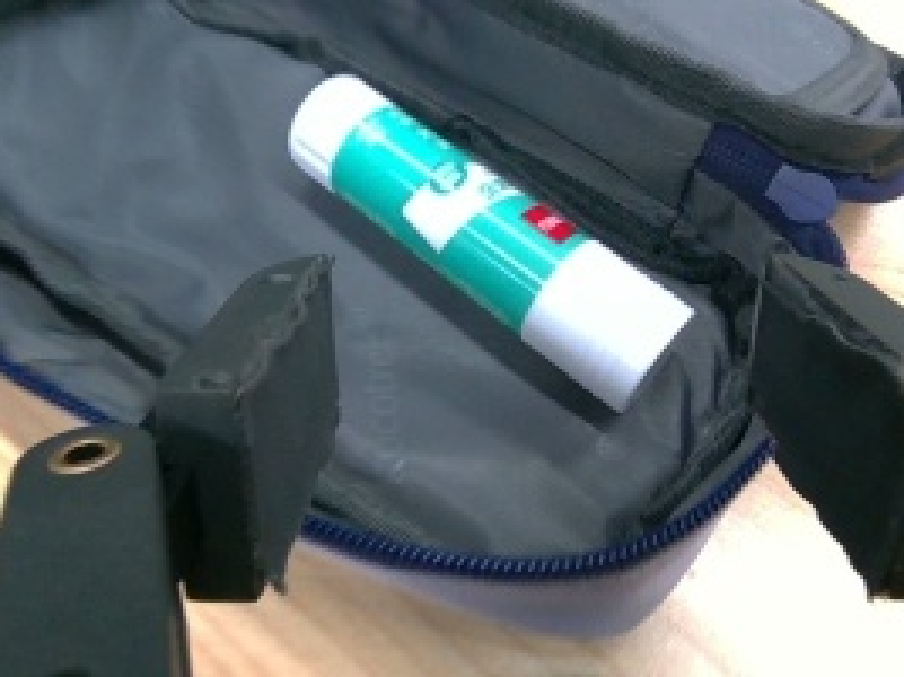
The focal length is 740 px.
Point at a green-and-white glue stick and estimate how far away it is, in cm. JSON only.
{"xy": [489, 238], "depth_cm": 14.7}
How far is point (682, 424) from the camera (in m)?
0.153
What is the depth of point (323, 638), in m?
0.139
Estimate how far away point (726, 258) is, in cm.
16.5
